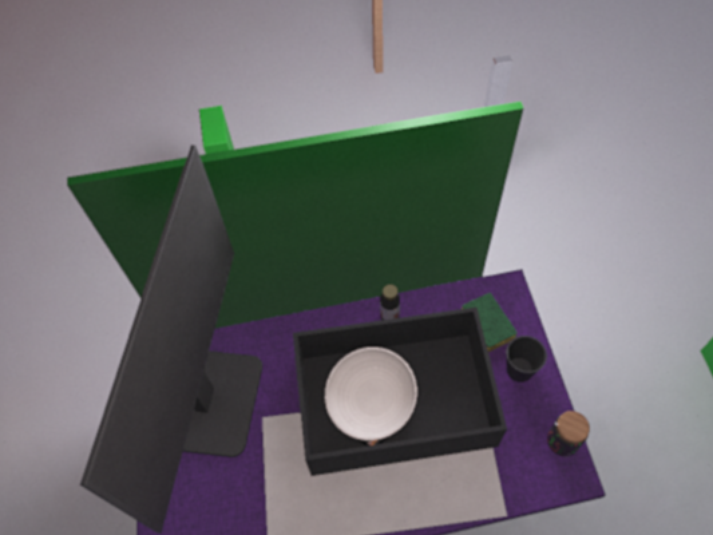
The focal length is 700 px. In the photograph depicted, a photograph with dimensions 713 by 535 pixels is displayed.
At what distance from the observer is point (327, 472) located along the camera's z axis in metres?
1.38

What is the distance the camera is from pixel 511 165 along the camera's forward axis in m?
2.84

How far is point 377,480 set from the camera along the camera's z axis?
137.3cm

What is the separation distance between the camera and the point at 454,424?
4.660ft

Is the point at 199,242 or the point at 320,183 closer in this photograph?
the point at 199,242

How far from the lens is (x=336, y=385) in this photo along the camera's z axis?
1.41 metres

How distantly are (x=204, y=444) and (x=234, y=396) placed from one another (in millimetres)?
113

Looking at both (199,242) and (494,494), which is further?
(494,494)

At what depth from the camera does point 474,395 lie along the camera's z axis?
1451 mm

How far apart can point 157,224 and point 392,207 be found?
20.90 inches

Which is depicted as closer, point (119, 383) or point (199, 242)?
point (119, 383)

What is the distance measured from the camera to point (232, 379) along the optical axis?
1483 millimetres

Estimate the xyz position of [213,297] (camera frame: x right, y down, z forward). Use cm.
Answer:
(-27.9, 5.9, 137.3)

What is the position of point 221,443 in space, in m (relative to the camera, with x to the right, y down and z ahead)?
(-0.272, 0.355, 1.414)

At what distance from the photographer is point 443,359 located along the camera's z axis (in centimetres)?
149.4

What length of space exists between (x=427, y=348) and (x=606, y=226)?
1.46 m

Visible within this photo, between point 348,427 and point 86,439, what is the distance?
1314 mm
